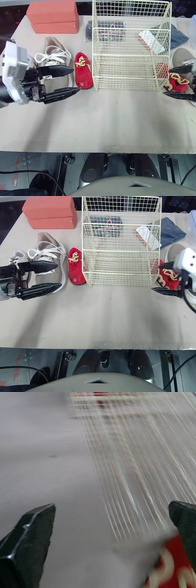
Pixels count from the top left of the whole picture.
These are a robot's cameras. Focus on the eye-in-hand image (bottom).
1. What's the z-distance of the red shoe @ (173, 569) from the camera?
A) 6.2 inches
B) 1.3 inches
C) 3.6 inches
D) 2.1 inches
A
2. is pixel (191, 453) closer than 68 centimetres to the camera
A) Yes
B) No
A
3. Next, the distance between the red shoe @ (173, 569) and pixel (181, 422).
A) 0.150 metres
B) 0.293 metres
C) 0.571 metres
B
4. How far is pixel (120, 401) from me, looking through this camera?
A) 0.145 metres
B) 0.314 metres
B
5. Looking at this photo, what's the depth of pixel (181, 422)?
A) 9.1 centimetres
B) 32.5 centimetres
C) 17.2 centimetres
B
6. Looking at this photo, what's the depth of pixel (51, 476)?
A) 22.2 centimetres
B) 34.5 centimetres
A
